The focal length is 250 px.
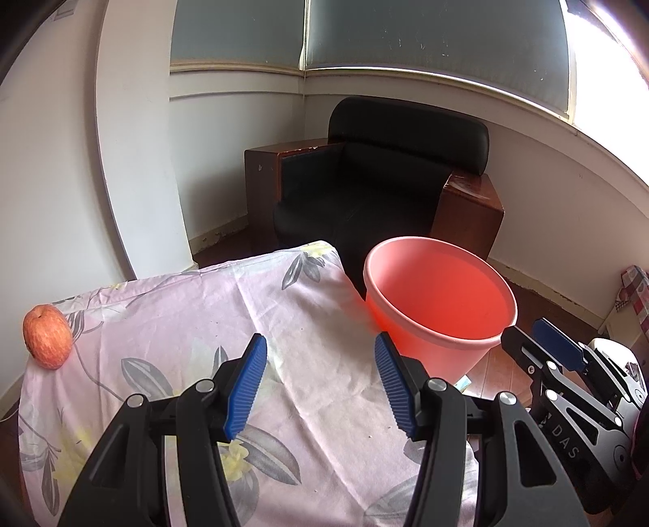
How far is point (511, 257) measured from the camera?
1.135 m

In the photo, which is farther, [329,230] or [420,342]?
[329,230]

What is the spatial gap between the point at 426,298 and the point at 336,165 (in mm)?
909

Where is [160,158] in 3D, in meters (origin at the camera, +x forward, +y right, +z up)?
(0.676, -0.574, 0.414)

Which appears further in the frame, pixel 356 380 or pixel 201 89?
pixel 201 89

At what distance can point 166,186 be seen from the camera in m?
0.751

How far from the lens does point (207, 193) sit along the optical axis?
116.5 centimetres

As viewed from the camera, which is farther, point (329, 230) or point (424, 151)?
point (424, 151)

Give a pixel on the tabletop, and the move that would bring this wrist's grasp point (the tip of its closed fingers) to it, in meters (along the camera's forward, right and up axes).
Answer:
(170,308), offset (0.143, -0.192, -0.008)

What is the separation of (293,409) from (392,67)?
4.946ft

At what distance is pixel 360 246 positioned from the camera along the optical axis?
2.420 feet

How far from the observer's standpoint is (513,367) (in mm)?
740

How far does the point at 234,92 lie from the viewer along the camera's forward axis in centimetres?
96.3

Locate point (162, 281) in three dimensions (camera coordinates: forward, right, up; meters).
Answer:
(0.294, -0.220, -0.009)

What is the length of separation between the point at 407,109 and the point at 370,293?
1.128 m

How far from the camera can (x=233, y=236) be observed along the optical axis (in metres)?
1.367

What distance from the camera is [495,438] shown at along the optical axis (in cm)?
5.1

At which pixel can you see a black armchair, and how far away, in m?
(377, 183), 1.075 m

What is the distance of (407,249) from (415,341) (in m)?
0.188

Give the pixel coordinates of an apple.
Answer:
[48, 341]
